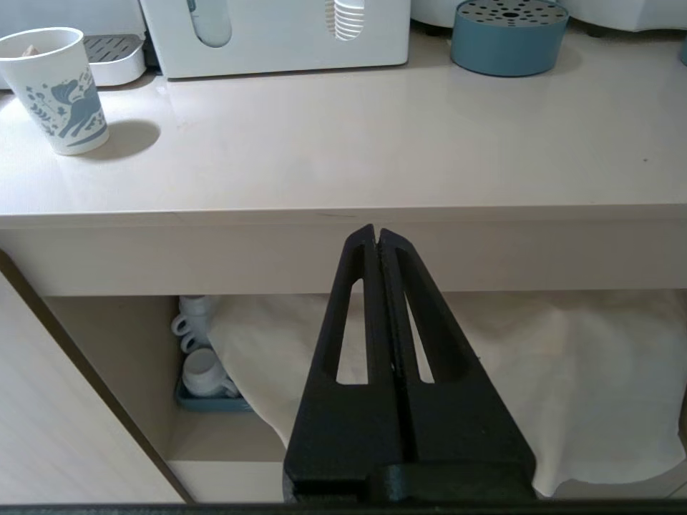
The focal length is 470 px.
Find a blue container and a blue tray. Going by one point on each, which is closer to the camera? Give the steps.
Blue container: at (509, 31), depth ≈ 46.5 cm
Blue tray: at (195, 403), depth ≈ 74.4 cm
Compare the depths: 46.5 < 74.4
Closer to the camera: blue container
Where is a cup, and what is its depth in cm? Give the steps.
Pixel: (48, 77)
Edge pixels: (29, 31), (62, 154)
Span in pixels = sqrt((62 - 29)^2 + (154 - 31)^2) = 127 px
Real span ≈ 10.3 cm
Depth = focal length * real span / span in pixels = 470 * 10.3 / 127 = 38.1 cm
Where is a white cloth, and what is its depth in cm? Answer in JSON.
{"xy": [585, 352], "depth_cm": 62.3}
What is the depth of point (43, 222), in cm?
36.1
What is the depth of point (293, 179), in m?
0.372
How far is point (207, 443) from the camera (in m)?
0.726
